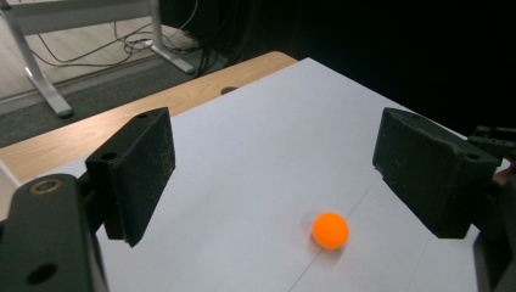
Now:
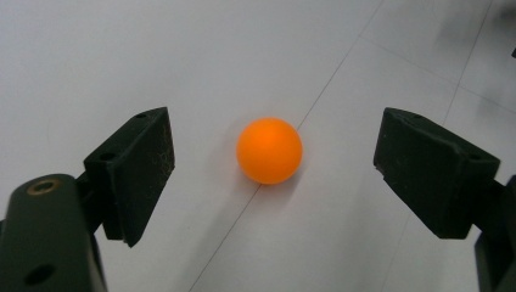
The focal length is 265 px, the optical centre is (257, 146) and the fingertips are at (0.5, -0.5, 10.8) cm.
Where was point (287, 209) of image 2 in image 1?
[337, 266]
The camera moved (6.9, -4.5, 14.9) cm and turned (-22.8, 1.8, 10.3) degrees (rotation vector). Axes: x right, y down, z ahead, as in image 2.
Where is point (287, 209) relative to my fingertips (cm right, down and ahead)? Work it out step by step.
In image 1: (337, 266)
Lens distortion: small
With the camera's turn undone = (337, 266) rotated by (22.8, -1.8, -10.3) degrees = (331, 140)
Shift in y = 140 - 209 = -69 px
Pixels from centre = 140 - 146 = -6 px
Depth = (focal length × move down - pixels from centre × move ahead) / shift = (265 × (-4.5) - (-6) × 14.9) / (-69) = (-1192.5 - (-89.4)) / (-69) = -1103.1 / (-69) = 16.0 cm
Right of the camera = (x - centre x) × depth / focal length = (287 - 257) × 16.0 / 265 = 1.8 cm
Down from the camera = (y - centre y) × depth / focal length = (209 - 146) × 16.0 / 265 = 3.8 cm
Offset = (right, down, depth) - fingertips = (1.8, 3.8, 16.0) - (0.5, -0.5, 10.8) = (1.3, 4.3, 5.2) cm
Would closing now pinch that exact spot? no
